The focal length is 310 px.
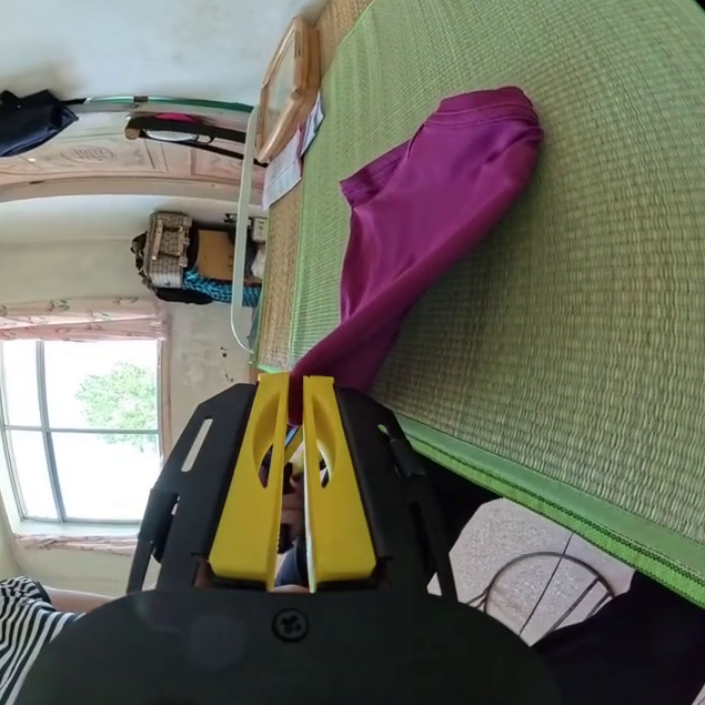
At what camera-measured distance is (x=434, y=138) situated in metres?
0.304

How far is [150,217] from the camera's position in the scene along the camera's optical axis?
6.906 feet

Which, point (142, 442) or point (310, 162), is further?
point (142, 442)

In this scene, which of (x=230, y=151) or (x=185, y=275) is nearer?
(x=230, y=151)

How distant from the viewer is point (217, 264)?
249.2 centimetres

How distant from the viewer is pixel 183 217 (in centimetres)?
217.5

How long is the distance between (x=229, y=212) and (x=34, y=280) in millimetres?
2405

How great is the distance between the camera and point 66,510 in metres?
2.642

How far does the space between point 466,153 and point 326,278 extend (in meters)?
0.377

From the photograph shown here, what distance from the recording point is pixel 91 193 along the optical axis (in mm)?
1591

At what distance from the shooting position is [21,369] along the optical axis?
90.42 inches

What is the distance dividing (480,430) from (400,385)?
0.420 ft

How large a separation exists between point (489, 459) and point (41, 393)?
4.369m

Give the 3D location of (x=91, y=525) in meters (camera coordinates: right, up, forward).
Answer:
(-3.462, -2.321, 2.768)

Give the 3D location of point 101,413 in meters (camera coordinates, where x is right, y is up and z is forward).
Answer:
(-2.940, -0.675, 2.821)

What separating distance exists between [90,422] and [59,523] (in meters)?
1.755

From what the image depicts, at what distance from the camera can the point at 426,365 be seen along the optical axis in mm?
348

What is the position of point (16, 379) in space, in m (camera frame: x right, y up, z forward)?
(-3.992, -0.206, 2.267)

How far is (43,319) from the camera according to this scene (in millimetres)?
2216

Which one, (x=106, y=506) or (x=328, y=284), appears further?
(x=106, y=506)

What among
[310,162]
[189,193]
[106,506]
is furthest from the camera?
[106,506]

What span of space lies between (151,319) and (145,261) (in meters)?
0.870

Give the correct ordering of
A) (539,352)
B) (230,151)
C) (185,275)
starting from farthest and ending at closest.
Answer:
(185,275) > (230,151) > (539,352)
